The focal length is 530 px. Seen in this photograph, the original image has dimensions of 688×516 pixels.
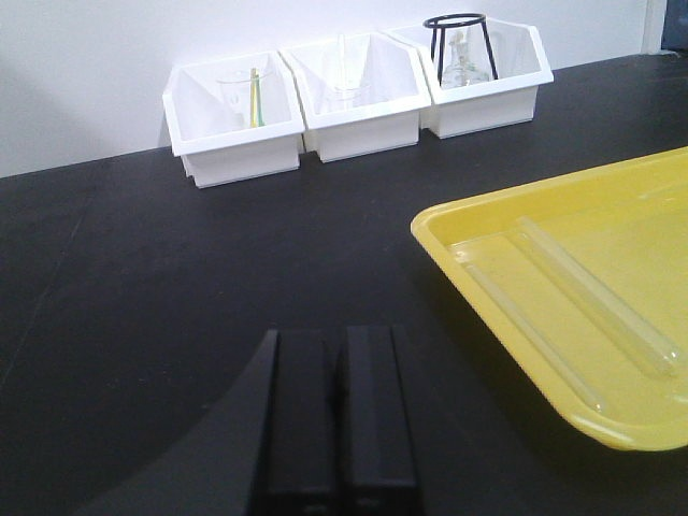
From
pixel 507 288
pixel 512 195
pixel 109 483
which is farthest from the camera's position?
pixel 512 195

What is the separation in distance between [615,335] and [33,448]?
1.199 ft

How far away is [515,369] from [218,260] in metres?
0.28

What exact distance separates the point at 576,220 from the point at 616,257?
2.38 inches

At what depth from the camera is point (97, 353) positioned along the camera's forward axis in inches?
15.62

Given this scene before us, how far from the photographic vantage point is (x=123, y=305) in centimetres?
44.8

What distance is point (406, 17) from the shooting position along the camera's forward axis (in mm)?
817

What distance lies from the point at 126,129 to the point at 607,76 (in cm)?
73.6

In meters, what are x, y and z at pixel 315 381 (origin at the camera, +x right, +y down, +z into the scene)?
(-0.003, 0.026, 0.094)

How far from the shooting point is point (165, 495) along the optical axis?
0.06 m

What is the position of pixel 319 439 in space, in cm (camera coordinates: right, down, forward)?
(-0.2, 3.1, 8.1)

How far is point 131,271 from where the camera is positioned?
497 mm

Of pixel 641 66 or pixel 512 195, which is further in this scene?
pixel 641 66

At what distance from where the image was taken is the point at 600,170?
476 millimetres

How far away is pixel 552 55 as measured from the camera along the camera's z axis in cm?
89.1

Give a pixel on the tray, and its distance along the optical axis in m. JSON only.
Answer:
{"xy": [505, 209], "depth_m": 0.460}

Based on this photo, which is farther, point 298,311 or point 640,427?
point 298,311

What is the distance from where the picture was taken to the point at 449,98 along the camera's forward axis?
0.65 m
